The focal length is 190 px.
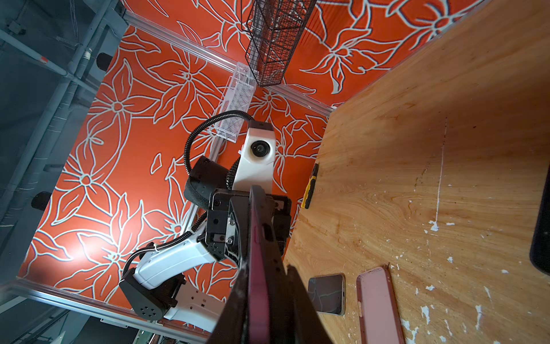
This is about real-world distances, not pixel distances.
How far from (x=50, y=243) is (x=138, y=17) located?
2.912 feet

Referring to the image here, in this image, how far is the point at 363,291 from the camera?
35.6cm

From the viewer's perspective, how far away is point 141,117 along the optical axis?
79.3 cm

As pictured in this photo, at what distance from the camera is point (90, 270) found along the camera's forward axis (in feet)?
2.404

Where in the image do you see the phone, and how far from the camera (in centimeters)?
(262,268), 8.2 centimeters

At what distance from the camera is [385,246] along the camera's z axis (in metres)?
0.346

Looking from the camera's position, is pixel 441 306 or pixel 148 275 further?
pixel 148 275

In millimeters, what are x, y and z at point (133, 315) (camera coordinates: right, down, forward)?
(-506, 525, 723)

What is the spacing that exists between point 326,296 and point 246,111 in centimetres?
62.3

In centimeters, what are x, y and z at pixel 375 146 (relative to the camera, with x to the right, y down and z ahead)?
(26.4, -4.7, 47.8)

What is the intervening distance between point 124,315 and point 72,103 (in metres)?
2.309

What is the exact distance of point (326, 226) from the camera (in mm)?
568

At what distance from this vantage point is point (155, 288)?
40.4cm

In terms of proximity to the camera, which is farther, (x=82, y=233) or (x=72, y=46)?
(x=72, y=46)

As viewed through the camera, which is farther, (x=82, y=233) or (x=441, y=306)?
(x=82, y=233)

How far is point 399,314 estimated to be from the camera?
0.926 feet

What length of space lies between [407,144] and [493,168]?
15.2cm

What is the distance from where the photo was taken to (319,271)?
520 millimetres
